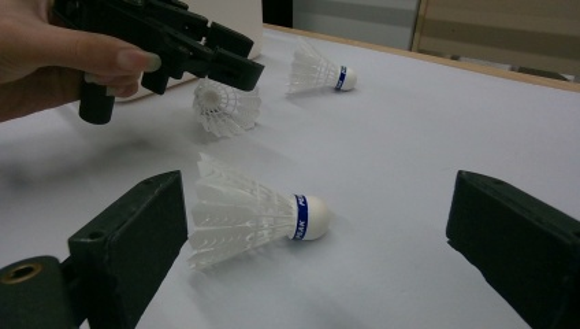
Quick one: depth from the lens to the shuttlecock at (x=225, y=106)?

28.3 centimetres.

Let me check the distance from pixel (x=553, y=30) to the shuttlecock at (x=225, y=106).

132.5 centimetres.

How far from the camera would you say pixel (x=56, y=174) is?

24.0 centimetres.

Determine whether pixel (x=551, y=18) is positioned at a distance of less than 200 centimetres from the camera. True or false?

True.

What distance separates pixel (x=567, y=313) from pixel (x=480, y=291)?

9.9 centimetres.

